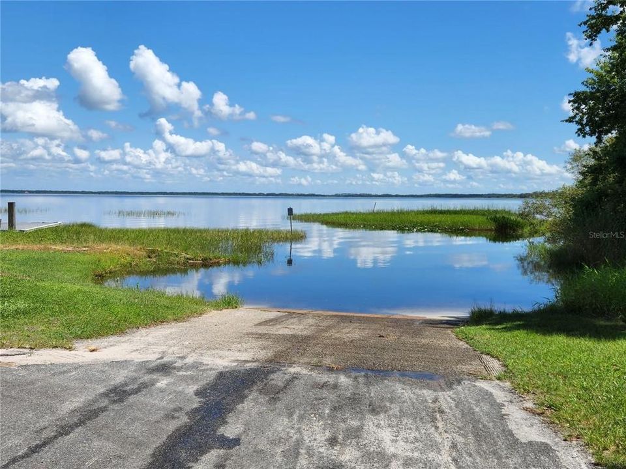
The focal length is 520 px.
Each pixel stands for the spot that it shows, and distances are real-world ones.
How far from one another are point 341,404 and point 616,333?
7196 millimetres

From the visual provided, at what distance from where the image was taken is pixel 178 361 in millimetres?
7699

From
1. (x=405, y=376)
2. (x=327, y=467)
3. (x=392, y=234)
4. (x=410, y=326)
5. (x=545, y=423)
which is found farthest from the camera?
(x=392, y=234)

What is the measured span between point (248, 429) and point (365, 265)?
1034 inches

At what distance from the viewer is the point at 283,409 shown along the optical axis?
589cm

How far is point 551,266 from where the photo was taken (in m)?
28.3

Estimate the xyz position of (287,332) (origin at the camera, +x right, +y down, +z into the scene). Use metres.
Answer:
(-0.50, 1.97, 10.55)

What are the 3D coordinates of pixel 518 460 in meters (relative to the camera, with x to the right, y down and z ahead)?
(1.90, 2.09, 4.86)

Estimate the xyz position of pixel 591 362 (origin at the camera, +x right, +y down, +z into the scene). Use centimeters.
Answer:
(418, 192, 786)

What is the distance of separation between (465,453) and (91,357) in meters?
5.66

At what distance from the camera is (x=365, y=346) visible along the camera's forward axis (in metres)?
9.29

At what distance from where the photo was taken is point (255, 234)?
43062 millimetres

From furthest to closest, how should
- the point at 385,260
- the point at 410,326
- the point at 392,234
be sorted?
1. the point at 392,234
2. the point at 385,260
3. the point at 410,326

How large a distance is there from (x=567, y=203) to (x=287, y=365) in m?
32.6

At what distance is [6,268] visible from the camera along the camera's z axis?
16.7 meters

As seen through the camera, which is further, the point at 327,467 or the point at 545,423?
the point at 545,423

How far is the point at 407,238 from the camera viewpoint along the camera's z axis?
51000mm

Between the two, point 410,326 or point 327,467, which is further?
point 410,326

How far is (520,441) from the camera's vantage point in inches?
206

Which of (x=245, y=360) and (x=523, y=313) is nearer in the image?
(x=245, y=360)

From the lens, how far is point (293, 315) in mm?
14180

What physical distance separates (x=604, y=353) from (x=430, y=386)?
3.56 m

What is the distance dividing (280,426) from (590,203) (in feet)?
73.5
